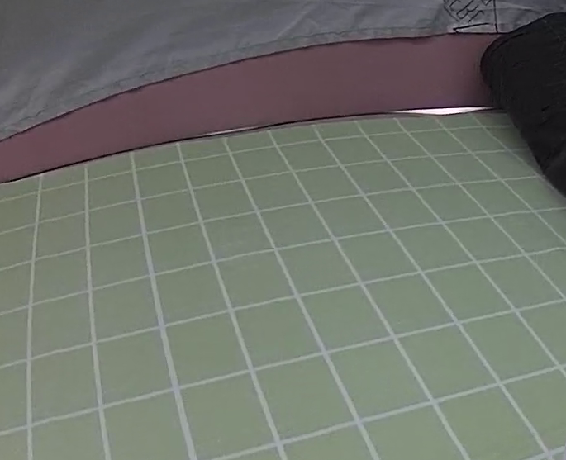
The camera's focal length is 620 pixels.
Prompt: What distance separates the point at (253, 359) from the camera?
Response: 31.3 centimetres

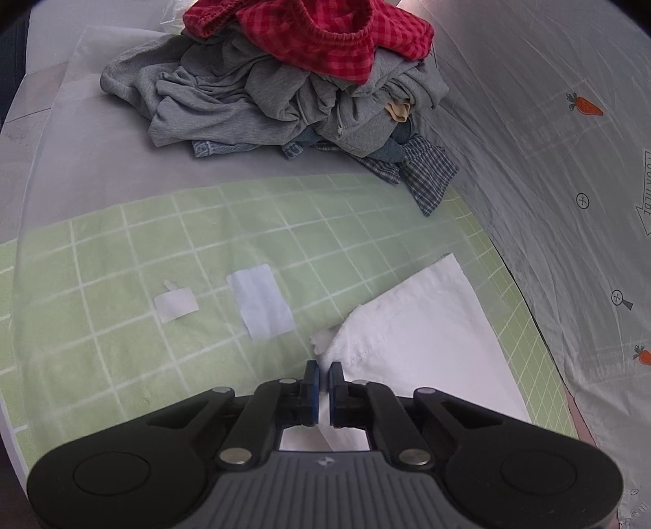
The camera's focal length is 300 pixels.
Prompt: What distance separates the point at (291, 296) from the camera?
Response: 25.2 centimetres

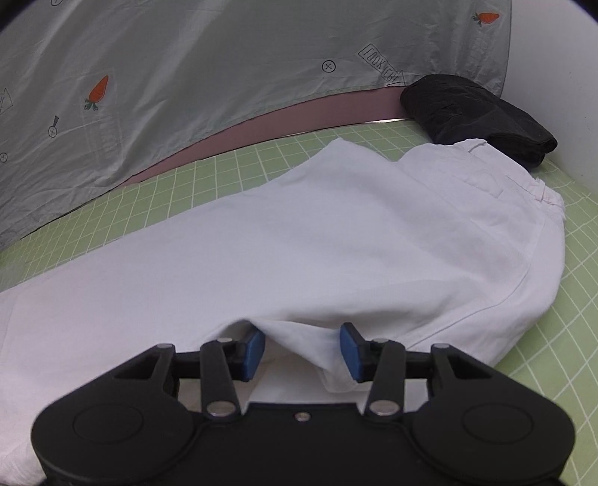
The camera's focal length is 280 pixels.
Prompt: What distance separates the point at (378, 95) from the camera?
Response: 51.5 centimetres

